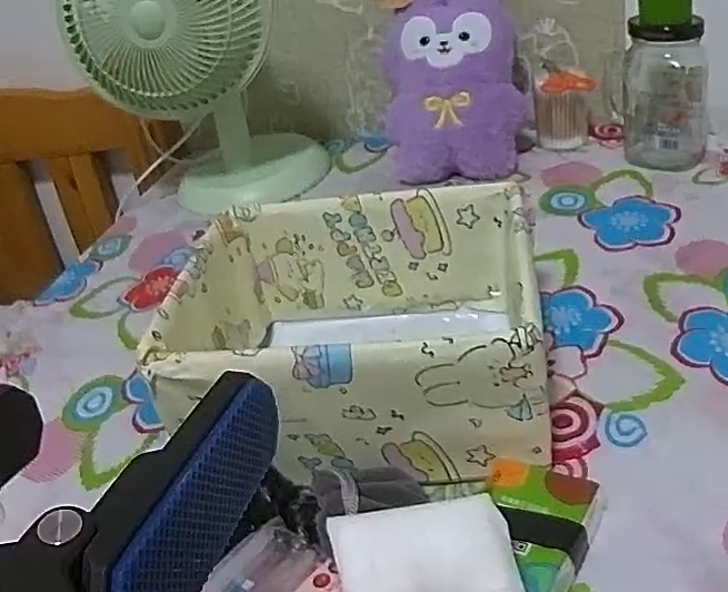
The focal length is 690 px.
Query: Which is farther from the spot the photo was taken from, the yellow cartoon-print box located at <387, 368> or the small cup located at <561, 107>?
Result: small cup
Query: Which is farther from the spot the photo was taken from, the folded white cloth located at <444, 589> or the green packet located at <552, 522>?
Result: green packet
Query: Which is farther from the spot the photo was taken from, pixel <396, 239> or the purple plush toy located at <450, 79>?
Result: purple plush toy located at <450, 79>
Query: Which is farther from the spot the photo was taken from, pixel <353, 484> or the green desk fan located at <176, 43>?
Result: green desk fan located at <176, 43>
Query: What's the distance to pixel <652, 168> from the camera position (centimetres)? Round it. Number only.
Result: 60
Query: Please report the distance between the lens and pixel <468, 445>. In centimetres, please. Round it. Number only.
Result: 33
